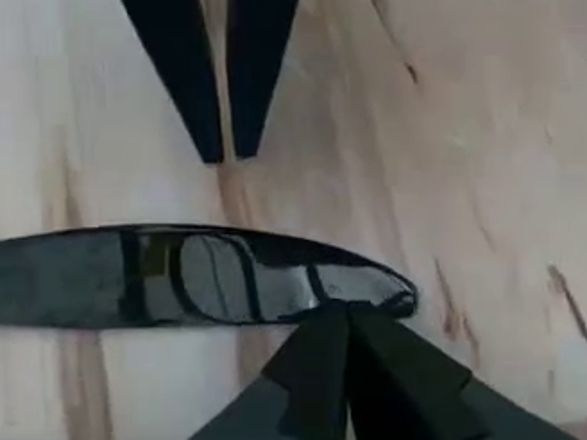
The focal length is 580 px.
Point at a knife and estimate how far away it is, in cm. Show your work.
Location: (126, 276)
Edges: (70, 231), (73, 327)
Size in the image = √((73 − 70)² + (327 − 231)²) = 96 px
Actual size ≈ 2.0 cm
Depth = focal length × actual size ÷ size in the image = 580 × 2.0 ÷ 96 = 12.1 cm
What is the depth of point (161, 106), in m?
0.13
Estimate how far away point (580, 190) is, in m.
0.12
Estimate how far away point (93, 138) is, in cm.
12.8
